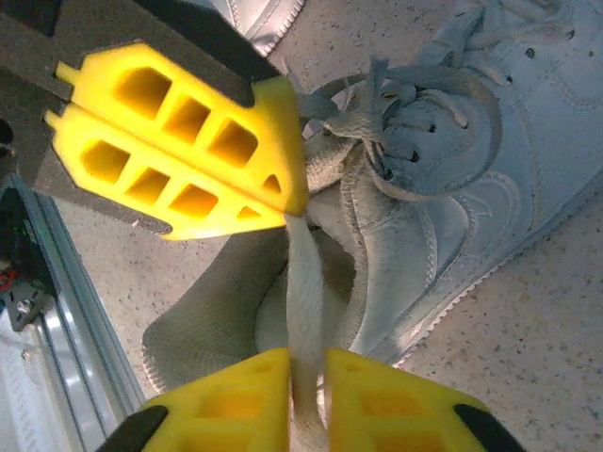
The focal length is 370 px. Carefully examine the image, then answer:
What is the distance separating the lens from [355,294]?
5.01 inches

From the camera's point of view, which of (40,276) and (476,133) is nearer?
(476,133)

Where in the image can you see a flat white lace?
(303, 282)

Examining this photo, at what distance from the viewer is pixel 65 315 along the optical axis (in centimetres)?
37.0

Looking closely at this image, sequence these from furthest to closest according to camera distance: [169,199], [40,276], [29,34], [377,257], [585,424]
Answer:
1. [40,276]
2. [585,424]
3. [377,257]
4. [169,199]
5. [29,34]

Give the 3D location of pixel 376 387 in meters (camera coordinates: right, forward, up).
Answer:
(0.014, 0.071, -0.031)

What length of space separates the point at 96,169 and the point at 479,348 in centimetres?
18.2

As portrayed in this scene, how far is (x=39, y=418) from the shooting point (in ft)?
1.171

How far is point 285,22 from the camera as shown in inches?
11.36

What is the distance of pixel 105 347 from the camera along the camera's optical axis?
12.93 inches

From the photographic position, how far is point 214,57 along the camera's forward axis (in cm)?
7.7

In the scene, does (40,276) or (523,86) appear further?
(40,276)

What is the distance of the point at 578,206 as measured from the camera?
0.167 metres

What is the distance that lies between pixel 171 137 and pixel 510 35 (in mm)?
127

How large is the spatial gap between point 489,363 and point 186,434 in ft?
0.545

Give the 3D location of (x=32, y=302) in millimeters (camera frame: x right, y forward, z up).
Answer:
(-290, 391, -78)

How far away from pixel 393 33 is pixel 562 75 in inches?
5.40

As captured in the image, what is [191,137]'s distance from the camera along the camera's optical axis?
3.50 inches
